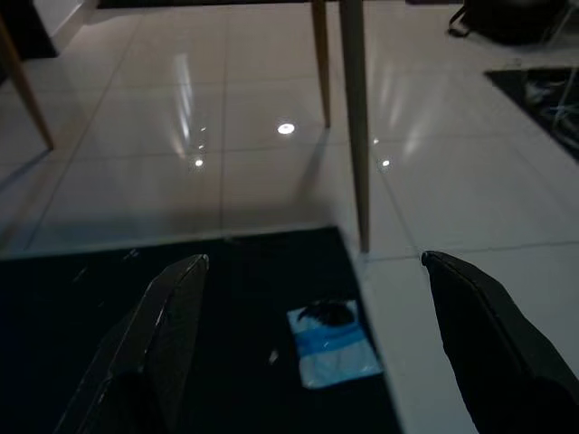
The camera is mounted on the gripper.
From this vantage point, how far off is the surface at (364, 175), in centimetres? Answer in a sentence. From where the picture was taken, the surface at (364, 175) is about 84.8 cm away.
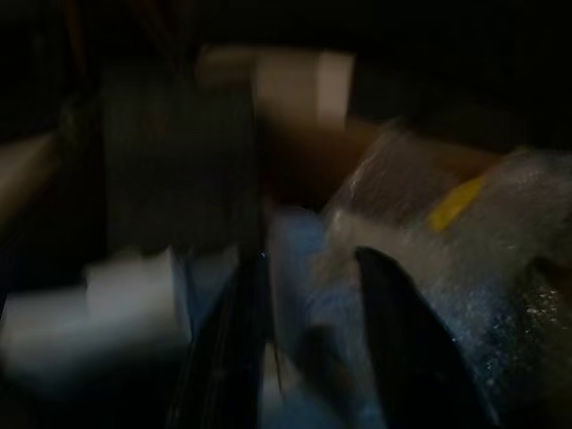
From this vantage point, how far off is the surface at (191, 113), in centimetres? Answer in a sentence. From where the picture was taken, the surface at (191, 113) is about 27.7 cm away.
